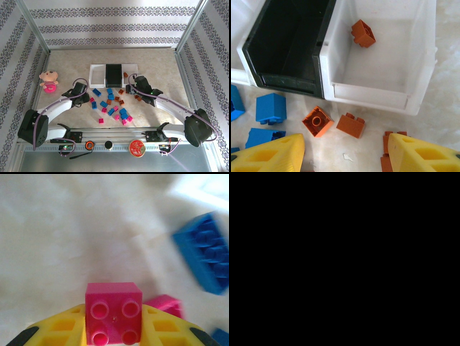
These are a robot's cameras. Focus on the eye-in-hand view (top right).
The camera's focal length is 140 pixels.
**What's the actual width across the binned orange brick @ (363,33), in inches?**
1.7 inches

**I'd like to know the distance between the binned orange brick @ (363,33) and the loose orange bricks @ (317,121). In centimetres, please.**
14.7 centimetres

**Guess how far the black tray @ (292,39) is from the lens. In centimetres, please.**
27.8 centimetres

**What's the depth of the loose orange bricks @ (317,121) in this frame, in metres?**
0.203 metres

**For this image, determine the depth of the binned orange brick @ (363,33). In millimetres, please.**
211 millimetres

